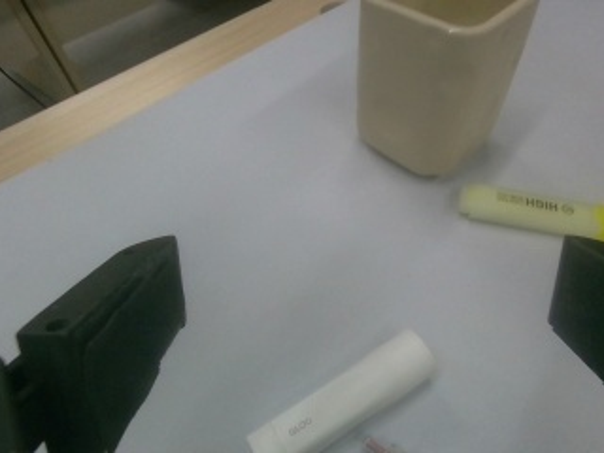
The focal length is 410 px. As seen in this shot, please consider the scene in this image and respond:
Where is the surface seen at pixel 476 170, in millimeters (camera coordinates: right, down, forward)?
(124, -40, 284)

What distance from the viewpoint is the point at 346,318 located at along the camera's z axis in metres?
0.224

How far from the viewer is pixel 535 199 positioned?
0.247m

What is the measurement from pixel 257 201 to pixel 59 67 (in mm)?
1361

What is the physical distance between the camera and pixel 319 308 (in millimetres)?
229

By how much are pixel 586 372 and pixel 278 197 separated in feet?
0.664

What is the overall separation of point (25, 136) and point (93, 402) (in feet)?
1.278

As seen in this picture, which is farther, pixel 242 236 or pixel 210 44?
pixel 210 44

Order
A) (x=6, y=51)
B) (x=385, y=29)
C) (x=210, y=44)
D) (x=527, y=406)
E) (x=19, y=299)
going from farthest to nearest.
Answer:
(x=6, y=51) → (x=210, y=44) → (x=19, y=299) → (x=385, y=29) → (x=527, y=406)

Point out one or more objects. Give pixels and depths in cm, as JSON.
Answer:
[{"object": "highlighter", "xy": [565, 218], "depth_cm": 23.8}, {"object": "tube", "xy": [350, 397], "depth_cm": 18.8}]

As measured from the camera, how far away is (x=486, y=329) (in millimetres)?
214

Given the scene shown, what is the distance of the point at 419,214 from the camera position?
264mm

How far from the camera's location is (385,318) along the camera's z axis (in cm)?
22.3

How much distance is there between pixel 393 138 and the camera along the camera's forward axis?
268 millimetres

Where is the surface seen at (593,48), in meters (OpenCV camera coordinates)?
(0.275, -0.169, 0.368)

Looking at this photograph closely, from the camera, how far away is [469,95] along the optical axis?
0.725 ft

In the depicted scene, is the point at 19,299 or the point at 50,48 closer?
the point at 19,299

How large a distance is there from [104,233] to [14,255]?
0.055m
